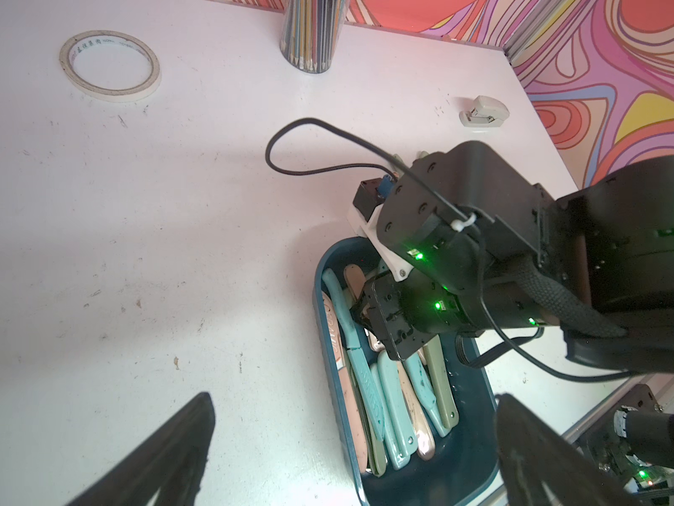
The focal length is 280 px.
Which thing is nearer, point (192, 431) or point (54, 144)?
point (192, 431)

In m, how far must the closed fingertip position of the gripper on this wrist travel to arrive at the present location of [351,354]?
0.209

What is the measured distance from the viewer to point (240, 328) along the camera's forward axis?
0.959ft

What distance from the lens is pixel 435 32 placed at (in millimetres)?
606

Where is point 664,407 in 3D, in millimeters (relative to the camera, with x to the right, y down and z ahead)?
(543, 239, 442)

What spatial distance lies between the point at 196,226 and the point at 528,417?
0.318 meters

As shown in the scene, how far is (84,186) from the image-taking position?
0.290 meters

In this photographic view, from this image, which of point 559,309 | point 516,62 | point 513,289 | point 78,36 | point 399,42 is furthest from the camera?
point 516,62

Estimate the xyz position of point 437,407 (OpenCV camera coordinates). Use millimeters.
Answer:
(112, 161, 312)

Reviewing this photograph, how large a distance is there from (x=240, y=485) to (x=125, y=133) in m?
0.351

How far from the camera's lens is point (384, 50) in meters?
0.525

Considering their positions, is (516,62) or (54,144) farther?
(516,62)

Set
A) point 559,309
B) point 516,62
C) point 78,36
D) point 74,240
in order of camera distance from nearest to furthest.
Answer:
point 559,309
point 74,240
point 78,36
point 516,62

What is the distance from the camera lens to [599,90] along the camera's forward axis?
0.572 metres

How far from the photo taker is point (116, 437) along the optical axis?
0.239 m

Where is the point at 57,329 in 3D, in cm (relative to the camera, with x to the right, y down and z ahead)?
(-23.3, 6.0, 24.9)

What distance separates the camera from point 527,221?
0.133 meters

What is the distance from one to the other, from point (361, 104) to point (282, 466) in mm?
461

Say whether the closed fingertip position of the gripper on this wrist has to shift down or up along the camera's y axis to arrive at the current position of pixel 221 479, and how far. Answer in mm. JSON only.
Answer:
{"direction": "down", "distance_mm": 132}

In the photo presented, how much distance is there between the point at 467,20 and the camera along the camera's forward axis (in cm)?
60.8

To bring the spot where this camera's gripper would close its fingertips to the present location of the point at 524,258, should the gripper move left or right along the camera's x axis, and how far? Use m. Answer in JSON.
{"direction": "right", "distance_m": 0.087}

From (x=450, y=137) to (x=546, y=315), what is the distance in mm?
424

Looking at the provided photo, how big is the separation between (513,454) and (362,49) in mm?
581

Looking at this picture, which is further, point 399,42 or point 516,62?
point 516,62

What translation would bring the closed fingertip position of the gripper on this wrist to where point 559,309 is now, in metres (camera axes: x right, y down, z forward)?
(0.105, -0.023, 0.038)

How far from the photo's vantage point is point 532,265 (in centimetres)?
13.2

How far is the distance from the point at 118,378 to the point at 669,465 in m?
0.632
